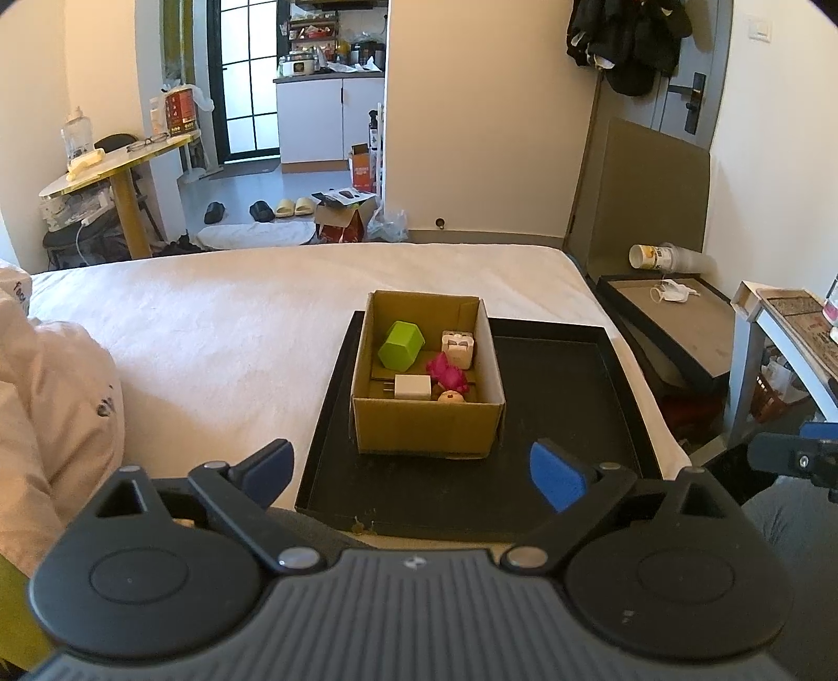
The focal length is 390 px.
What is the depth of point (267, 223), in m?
1.825
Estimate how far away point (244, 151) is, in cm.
280.7
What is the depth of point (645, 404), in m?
0.478
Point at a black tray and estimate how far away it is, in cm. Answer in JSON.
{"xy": [565, 384], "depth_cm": 51.7}
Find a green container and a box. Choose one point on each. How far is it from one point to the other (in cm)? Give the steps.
Green container: at (399, 351), depth ≈ 48.4 cm
Box: at (466, 429), depth ≈ 37.3 cm
Offset in the image plane ≈ 10.3 cm
Depth offset = 48.4 − 37.3 = 11.1 cm
Distance = √(offset in the image plane² + depth offset²) = √(10.3² + 11.1²) = 15.1 cm
